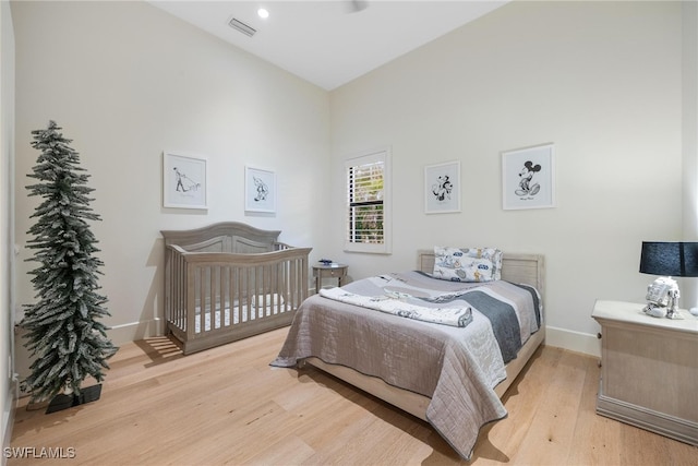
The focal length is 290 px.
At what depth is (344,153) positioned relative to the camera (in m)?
4.51

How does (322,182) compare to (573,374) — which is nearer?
(573,374)

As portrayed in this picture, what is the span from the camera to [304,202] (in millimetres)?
4316

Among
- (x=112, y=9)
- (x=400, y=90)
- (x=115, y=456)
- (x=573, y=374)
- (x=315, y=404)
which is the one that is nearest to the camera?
(x=115, y=456)

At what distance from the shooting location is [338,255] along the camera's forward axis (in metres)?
4.57

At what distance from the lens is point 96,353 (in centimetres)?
185

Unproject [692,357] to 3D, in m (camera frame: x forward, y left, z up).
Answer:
(1.47, -1.75, -0.64)

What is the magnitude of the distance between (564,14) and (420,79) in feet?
4.80

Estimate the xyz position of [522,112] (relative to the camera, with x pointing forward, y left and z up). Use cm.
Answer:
(283, -171, 118)

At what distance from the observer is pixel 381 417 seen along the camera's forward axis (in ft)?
5.54

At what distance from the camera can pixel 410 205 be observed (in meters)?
3.70

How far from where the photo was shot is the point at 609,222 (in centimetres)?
239

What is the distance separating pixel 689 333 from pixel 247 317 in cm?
317

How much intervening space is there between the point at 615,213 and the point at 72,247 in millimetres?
3943

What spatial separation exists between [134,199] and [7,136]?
1138mm

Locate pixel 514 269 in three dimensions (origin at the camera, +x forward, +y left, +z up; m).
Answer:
(2.84, -1.63, -0.36)

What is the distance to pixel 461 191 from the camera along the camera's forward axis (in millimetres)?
3229

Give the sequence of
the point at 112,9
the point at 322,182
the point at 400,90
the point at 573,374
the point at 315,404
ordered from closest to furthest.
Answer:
1. the point at 315,404
2. the point at 573,374
3. the point at 112,9
4. the point at 400,90
5. the point at 322,182

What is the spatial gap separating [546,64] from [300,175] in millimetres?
3104

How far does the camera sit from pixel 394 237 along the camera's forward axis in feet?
12.7

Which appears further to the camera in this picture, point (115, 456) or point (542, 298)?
point (542, 298)

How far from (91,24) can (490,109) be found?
12.7 ft
